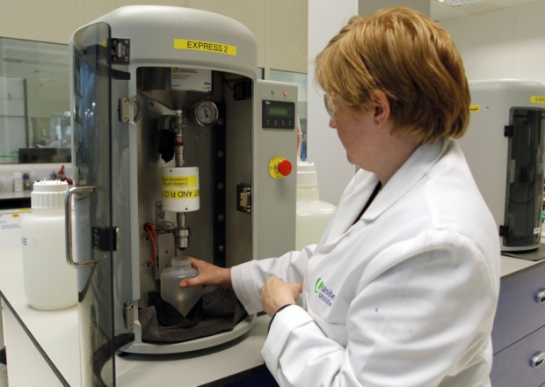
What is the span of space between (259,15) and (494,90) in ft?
9.55

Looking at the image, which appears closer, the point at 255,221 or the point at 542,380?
the point at 255,221

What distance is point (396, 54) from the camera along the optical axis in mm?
698

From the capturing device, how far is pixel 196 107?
3.70 ft

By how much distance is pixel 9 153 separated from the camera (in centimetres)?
327

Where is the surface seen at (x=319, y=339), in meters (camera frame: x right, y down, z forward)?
(0.08, 0.25, 0.75)

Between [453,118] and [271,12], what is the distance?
12.7 ft

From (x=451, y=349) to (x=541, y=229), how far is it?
1687 mm

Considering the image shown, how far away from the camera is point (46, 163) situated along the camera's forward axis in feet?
11.0

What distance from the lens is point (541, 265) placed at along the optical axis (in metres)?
1.73

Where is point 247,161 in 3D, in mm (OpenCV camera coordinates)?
(-65, -83, 1146)

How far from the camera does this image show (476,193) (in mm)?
733

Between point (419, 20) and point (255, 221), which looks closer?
point (419, 20)

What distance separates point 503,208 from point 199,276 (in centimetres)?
133

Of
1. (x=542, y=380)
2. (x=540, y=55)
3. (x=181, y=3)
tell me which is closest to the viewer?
(x=542, y=380)

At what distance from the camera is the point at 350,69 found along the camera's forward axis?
73cm

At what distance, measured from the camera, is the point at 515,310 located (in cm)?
168

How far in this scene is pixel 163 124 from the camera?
3.55ft

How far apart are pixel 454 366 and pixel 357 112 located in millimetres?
427

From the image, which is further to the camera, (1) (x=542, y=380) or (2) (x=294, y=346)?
(1) (x=542, y=380)

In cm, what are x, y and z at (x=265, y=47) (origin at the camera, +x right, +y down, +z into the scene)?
(-7, -139, 421)

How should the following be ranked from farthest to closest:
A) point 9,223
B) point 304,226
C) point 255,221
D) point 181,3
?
point 181,3
point 9,223
point 304,226
point 255,221

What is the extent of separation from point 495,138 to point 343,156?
0.60m
